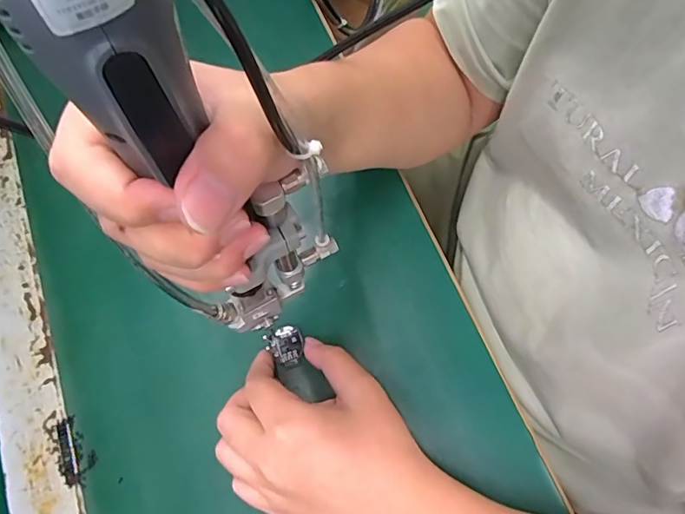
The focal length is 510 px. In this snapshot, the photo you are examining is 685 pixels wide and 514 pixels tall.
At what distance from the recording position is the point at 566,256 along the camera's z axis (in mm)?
350

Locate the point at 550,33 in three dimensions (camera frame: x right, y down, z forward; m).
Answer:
(0.117, -0.126, 0.285)

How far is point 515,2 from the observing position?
12.19 inches

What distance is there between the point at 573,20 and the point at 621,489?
36.6 centimetres

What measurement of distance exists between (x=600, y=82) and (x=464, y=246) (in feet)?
0.662

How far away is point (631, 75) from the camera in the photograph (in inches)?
9.97

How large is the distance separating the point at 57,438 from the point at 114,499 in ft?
0.198

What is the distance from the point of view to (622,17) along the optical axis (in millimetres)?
247

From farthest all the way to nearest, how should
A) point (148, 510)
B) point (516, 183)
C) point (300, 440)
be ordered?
point (516, 183) > point (148, 510) > point (300, 440)

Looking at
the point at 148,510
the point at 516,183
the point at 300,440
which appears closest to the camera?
the point at 300,440

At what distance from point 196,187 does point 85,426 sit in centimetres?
28.4

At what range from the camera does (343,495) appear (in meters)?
0.281

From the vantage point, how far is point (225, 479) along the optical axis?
33.7cm

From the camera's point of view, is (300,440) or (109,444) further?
(109,444)

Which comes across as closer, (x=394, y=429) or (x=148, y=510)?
(x=394, y=429)

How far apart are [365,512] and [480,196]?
0.279 m

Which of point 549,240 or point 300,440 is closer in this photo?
point 300,440

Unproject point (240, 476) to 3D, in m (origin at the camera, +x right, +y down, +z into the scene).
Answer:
(-0.063, 0.135, 0.312)

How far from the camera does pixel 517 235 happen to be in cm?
39.4

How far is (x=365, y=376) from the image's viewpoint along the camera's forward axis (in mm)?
324

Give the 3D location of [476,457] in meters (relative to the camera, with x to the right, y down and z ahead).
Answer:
(0.087, 0.130, 0.329)

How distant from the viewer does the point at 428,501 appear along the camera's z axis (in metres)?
0.275

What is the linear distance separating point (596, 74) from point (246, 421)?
27.9cm
